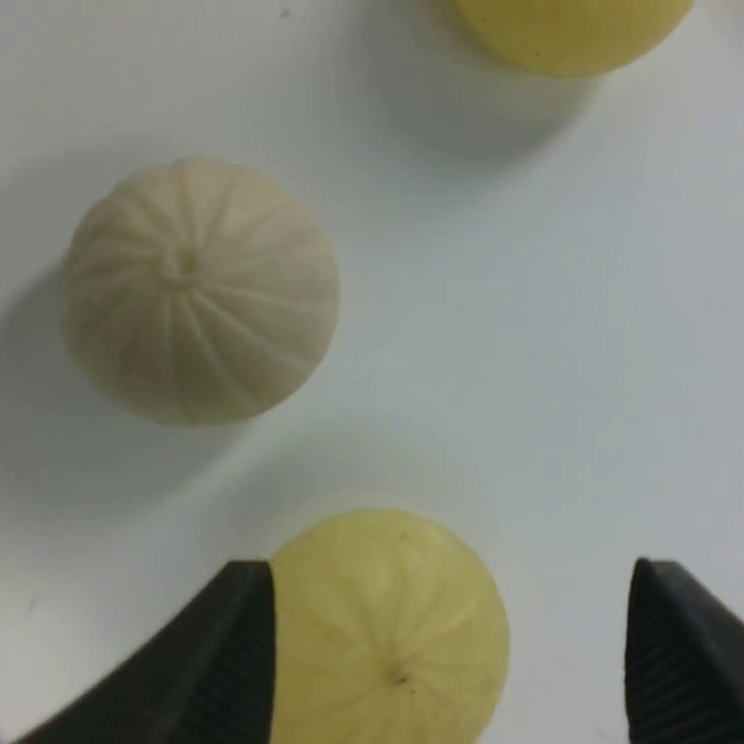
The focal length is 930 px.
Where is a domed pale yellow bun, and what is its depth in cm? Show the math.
Pixel: (198, 265)
Edge pixels: (62, 292), (338, 292)
Apparent size = 338 - 62 = 276 px
Actual size: about 4.8 cm
Distance from the camera = focal length * actual size / apparent size = 930 * 4.8 / 276 = 16.2 cm
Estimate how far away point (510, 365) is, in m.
0.21
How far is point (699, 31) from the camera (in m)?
0.22
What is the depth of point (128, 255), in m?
0.16
